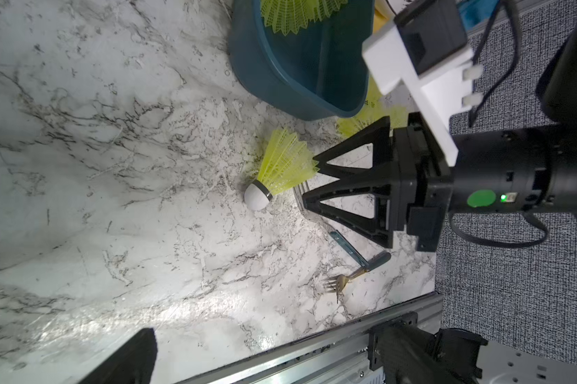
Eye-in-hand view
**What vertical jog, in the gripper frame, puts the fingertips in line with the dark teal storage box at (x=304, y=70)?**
The up/down move of the end effector in its own frame that lines it up with the dark teal storage box at (x=304, y=70) is 0.101 metres up.

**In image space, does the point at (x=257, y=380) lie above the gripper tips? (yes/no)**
No.

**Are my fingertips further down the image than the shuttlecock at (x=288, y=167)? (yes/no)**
Yes.

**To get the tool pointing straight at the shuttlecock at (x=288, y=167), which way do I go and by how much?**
Shift it 0.026 metres to the right and 0.016 metres up.

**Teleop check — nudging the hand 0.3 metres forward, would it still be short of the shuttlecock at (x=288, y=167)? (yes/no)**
no

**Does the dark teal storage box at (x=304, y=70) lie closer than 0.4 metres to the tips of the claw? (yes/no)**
yes

